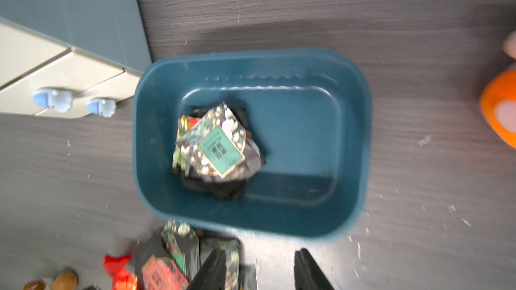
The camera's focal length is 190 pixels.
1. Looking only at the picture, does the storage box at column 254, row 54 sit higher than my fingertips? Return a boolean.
true
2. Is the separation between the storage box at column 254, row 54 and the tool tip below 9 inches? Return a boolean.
true
